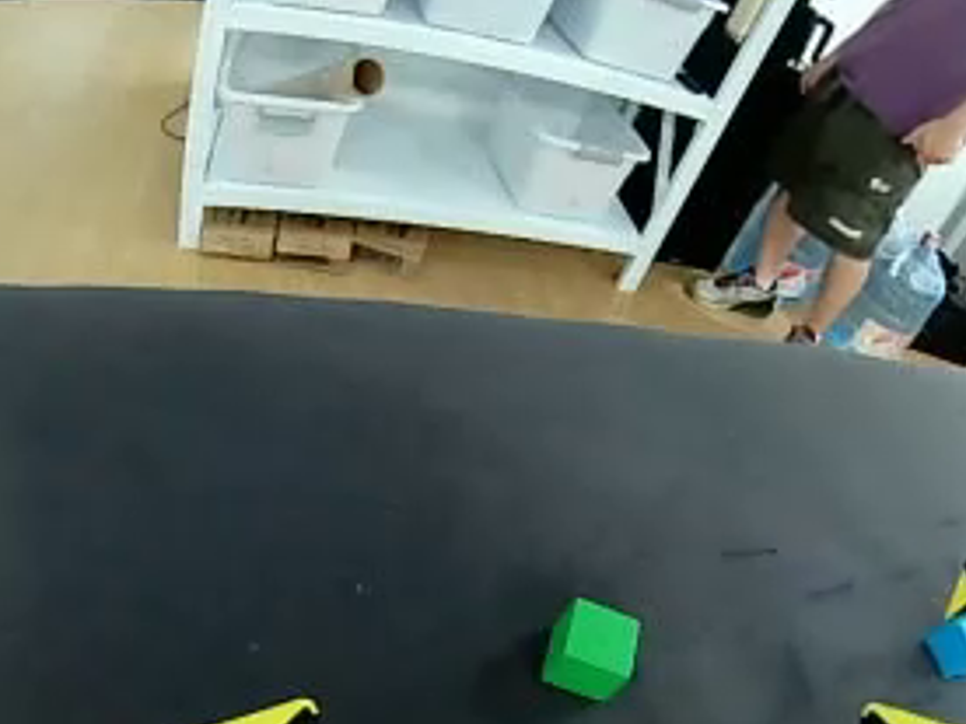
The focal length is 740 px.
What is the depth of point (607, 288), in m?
1.855
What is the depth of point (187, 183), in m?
1.286
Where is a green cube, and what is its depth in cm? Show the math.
Location: (596, 641)
Opposite edges: (578, 695), (607, 608)
Size in pixels = √((607 - 578)² + (695 - 608)²) = 92 px
Physical size ≈ 3.9 cm
Depth = focal length × physical size / size in pixels = 740 × 3.9 / 92 = 31.4 cm
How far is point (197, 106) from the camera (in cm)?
116.9
